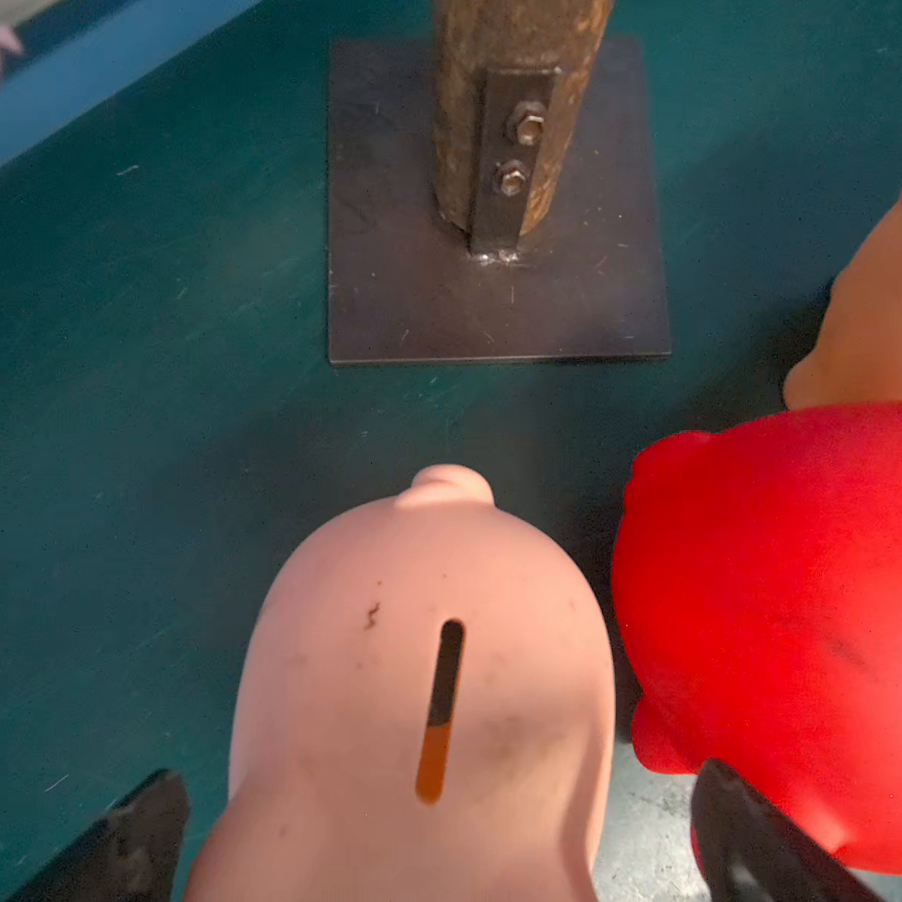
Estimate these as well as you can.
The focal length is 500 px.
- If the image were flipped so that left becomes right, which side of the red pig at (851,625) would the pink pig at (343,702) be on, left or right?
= right
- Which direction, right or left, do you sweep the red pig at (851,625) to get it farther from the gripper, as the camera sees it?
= right
